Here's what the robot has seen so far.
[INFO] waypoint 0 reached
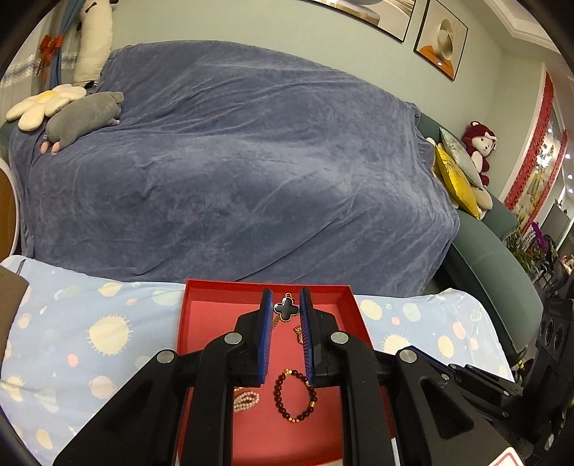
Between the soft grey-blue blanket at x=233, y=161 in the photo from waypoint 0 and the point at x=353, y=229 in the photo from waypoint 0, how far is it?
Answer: 476 millimetres
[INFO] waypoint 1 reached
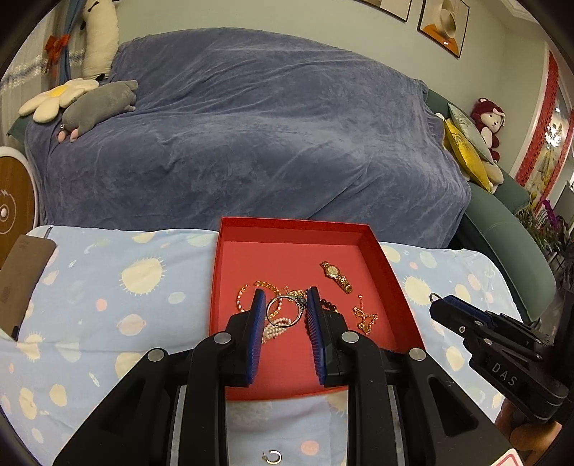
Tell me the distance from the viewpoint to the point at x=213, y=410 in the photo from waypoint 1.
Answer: 43 millimetres from the camera.
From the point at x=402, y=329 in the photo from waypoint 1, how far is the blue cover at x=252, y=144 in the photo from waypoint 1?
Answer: Best guess: 660 millimetres.
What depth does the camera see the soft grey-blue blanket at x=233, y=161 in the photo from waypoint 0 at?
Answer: 668 millimetres or so.
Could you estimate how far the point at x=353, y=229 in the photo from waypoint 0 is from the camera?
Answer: I'd estimate 786 millimetres.
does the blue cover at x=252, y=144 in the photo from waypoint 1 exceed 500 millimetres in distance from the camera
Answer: Yep.
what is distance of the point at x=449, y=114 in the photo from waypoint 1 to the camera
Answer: Looks like 1154 millimetres.
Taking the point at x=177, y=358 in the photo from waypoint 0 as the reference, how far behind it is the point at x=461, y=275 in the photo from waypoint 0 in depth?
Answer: I'd say 795 millimetres.
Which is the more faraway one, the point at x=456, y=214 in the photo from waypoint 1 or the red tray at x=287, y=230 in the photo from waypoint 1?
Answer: The point at x=456, y=214 in the photo from waypoint 1 is further.
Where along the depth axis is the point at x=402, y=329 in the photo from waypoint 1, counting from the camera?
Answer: Somewhere near 252 millimetres.
